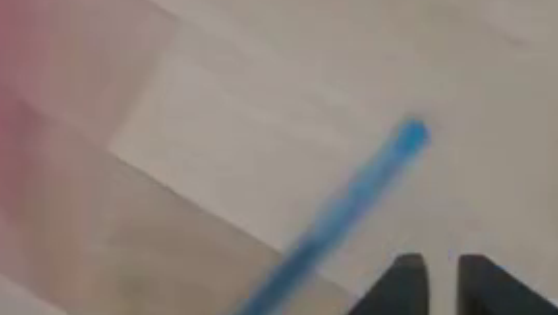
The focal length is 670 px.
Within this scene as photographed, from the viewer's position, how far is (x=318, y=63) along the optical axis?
8.79 inches

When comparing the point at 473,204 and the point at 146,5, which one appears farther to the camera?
the point at 146,5

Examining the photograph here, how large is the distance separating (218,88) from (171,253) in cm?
5.6

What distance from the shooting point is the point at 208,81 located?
227mm

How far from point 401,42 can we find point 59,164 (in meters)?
0.118

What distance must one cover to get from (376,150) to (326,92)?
25 mm

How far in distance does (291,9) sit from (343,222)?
2.86 inches

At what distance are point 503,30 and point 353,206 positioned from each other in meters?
0.077

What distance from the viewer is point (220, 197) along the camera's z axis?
22.2 cm

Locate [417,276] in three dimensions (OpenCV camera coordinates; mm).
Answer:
(19, 16, 89)

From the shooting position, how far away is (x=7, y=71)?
23.4cm

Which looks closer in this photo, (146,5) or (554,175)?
(554,175)

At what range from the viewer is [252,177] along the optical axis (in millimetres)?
222

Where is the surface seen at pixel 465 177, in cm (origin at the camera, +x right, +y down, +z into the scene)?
(6.1, 0.6, 21.3)

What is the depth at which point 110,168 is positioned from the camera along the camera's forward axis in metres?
0.228

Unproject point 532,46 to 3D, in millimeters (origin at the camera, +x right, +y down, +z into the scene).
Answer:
(84, -37, 215)

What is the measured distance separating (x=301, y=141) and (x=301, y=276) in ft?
0.142

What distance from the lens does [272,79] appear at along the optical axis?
0.737ft

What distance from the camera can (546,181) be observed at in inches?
8.25

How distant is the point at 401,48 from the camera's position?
0.221m
